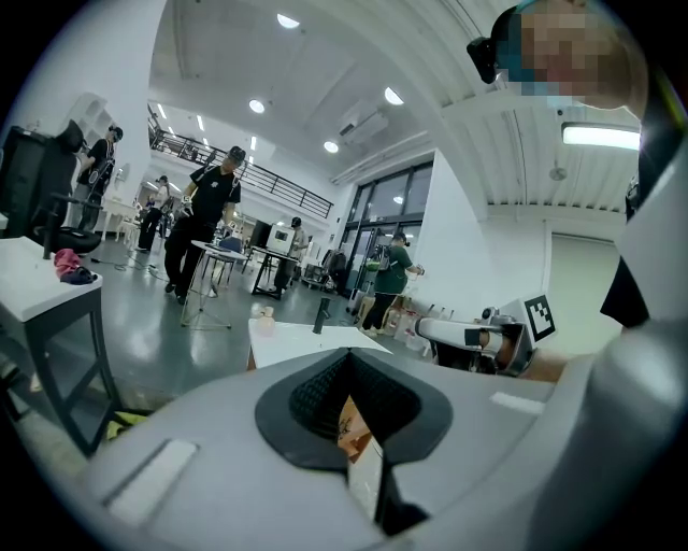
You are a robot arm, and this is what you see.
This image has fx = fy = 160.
the bottle located at x=264, y=315 camera distance - 0.6 meters
distance the point at x=339, y=146 to the bottle located at x=264, y=315 - 6.4 meters
the point at x=255, y=167 distance from viewpoint - 4.9 meters
depth of the point at x=339, y=146 - 4.9 meters
nearest to cam (the point at x=223, y=142|the point at x=220, y=241) - the point at x=220, y=241
the point at x=476, y=286 depth - 2.1 meters
foreground pick, the point at x=393, y=341 vs the point at x=358, y=276 - the point at x=393, y=341
